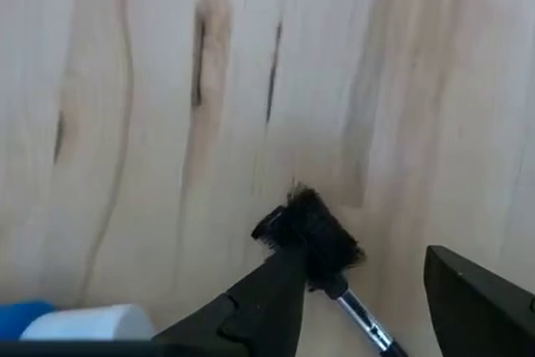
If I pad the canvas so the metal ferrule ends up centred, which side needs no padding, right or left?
left
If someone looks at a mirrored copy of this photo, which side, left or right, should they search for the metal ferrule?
left
